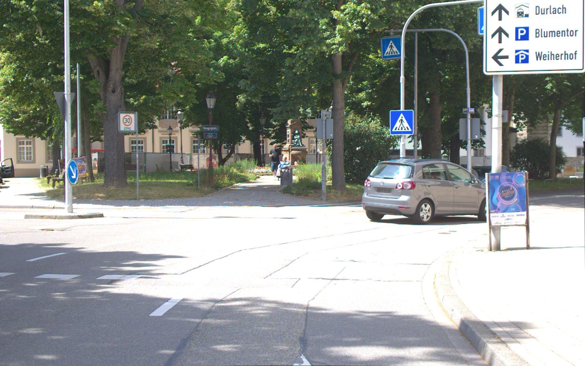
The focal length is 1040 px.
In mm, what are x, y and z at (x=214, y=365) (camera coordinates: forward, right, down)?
(7993, -584, 1412)

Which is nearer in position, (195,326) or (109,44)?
(195,326)

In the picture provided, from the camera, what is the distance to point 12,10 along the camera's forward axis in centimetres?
3574

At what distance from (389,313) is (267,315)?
4.21ft

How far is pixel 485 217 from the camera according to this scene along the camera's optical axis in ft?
92.0

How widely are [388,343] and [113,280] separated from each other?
541cm

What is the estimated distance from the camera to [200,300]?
11.5 m

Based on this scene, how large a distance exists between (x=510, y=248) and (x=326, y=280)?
494cm

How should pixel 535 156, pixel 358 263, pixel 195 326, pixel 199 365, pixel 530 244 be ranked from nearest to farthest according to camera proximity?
pixel 199 365, pixel 195 326, pixel 358 263, pixel 530 244, pixel 535 156

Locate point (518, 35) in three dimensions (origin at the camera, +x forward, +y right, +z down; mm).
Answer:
(16641, 3639, -2273)

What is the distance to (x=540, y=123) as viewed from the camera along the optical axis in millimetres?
78065

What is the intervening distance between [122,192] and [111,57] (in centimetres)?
521

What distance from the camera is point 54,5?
1352 inches

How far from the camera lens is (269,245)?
1936 cm

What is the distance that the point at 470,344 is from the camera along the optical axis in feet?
29.5

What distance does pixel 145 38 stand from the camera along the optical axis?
41.7m

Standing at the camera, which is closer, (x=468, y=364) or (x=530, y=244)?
(x=468, y=364)

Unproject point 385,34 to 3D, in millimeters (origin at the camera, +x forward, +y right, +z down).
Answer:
(41573, 3781, -5705)

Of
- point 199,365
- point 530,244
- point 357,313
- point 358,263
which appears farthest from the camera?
point 530,244

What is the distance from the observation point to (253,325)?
9.93m

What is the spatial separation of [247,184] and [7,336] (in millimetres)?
36862

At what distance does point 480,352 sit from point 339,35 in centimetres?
2984

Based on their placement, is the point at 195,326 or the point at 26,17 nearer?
the point at 195,326
